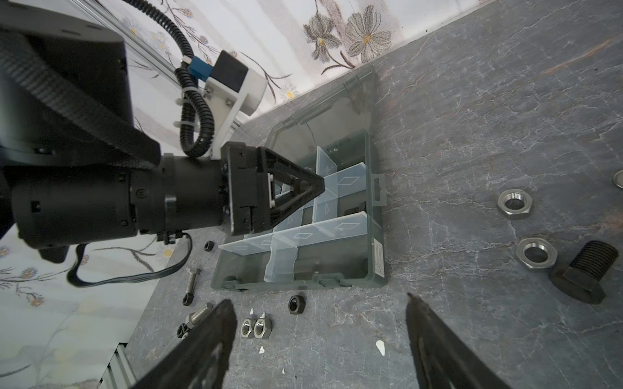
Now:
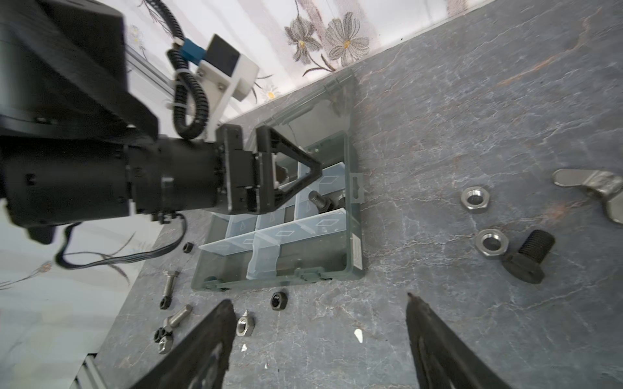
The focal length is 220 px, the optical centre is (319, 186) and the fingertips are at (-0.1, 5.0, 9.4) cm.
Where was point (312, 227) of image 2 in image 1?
[331, 230]
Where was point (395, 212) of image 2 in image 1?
[420, 215]
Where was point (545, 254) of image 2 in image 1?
[606, 269]
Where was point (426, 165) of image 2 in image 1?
[455, 164]
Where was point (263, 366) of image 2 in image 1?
[280, 371]
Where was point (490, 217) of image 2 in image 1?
[532, 224]
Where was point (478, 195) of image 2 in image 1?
[518, 199]
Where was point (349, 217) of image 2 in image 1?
[370, 220]
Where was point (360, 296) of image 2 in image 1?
[382, 305]
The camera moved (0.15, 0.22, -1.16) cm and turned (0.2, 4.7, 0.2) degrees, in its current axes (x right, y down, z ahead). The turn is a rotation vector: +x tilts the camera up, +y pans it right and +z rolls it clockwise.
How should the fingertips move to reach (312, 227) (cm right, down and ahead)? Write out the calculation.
Match in image 1: (331, 230)
Lens distortion: small
With the camera's turn undone = (331, 230) rotated by (-0.2, -4.7, -0.2) degrees = (313, 231)
Parallax in y = 231 - 227 = 4 px, too small to triangulate
Depth by eye: about 29.6 cm
Right of the camera: about -1.0 cm
Down from the camera: about 5.1 cm
Offset = (right, down, depth) - fingertips = (-1.0, 5.1, 29.6) - (-0.1, 5.0, 9.4) = (-0.9, 0.1, 20.2) cm
Between the fingers? no
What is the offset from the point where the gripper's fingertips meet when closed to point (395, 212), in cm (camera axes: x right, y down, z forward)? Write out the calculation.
Match in image 1: (420, 215)
Lens distortion: small
With the camera's turn undone = (420, 215) rotated by (-0.2, -4.7, -0.2) degrees = (399, 214)
Parallax in x = 399 - 395 = 4 px, too small to triangulate
Depth by eye: about 27.8 cm
Right of the camera: about 9.5 cm
Down from the camera: about 3.0 cm
Offset = (right, down, depth) - fingertips = (9.5, 3.0, 27.8) - (-0.1, 5.0, 9.4) = (9.6, -2.0, 18.4) cm
Between the fingers? no
